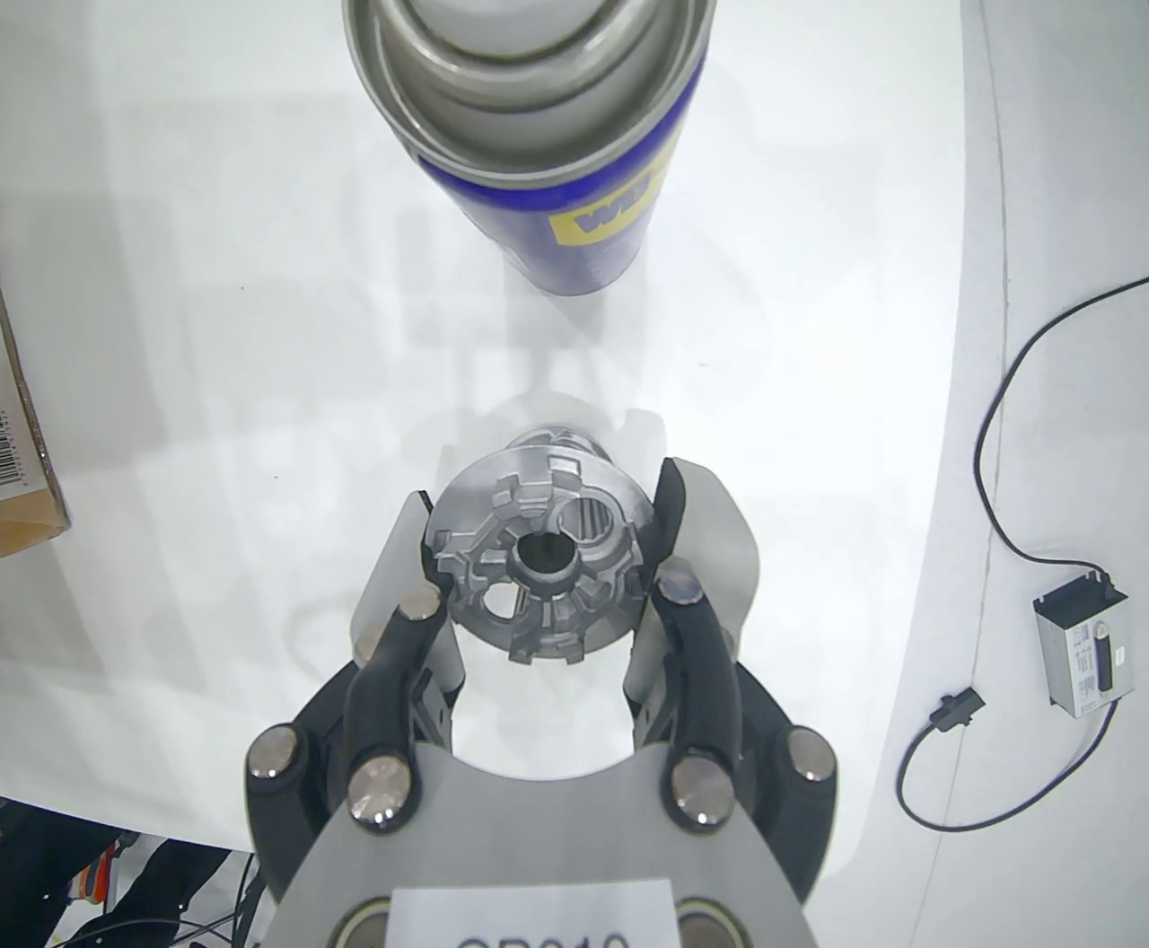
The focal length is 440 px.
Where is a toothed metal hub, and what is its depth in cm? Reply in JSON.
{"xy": [537, 566], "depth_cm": 10.2}
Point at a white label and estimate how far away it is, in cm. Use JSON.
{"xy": [530, 916], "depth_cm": 4.5}
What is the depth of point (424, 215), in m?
0.134
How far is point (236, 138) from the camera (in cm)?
13.3
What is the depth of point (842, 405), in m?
0.133
